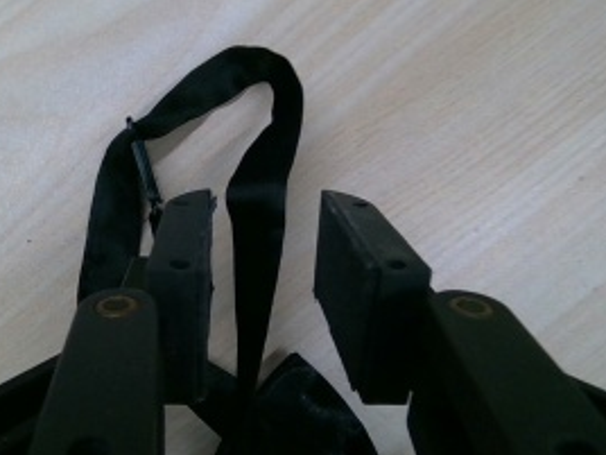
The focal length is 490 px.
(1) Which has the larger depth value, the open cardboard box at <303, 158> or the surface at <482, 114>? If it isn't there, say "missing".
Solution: missing
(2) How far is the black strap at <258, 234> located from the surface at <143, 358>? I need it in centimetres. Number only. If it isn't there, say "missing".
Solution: 5.7
